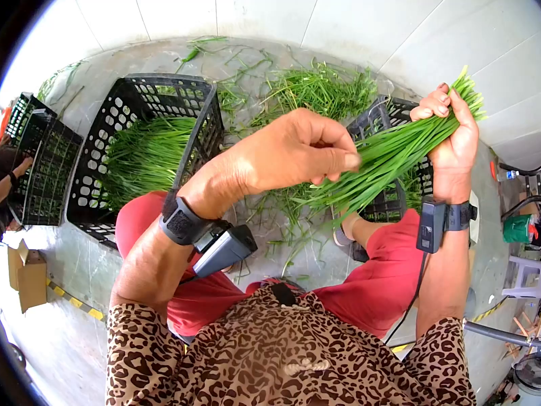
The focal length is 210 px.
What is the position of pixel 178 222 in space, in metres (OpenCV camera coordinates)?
(-0.079, 0.016, 0.166)

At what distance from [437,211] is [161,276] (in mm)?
309

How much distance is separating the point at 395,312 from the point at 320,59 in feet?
3.191

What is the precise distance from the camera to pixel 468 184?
17.0 cm

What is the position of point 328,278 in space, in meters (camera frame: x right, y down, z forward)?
(0.193, 0.256, 0.650)

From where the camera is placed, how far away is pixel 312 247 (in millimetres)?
664

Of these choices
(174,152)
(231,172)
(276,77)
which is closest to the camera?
(231,172)

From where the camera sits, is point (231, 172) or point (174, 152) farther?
point (174, 152)

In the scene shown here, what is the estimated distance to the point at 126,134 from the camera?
522mm

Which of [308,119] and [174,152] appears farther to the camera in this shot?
[174,152]

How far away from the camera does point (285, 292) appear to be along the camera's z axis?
14.97 inches

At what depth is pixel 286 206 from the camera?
2.171 feet

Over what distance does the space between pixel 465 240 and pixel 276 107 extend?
2.270 feet

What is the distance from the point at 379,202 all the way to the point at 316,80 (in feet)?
1.712

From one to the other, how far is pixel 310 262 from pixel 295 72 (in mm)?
735

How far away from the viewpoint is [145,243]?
0.174m

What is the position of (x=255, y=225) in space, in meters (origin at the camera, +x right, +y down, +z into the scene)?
(-0.048, 0.069, 0.649)

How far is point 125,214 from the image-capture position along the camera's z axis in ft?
0.772

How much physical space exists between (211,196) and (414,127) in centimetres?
22.7

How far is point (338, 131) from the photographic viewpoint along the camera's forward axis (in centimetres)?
16.9

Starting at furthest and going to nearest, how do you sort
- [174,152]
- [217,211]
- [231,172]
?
[174,152]
[217,211]
[231,172]

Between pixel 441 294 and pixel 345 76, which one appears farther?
pixel 345 76

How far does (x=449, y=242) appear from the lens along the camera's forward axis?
0.628 feet
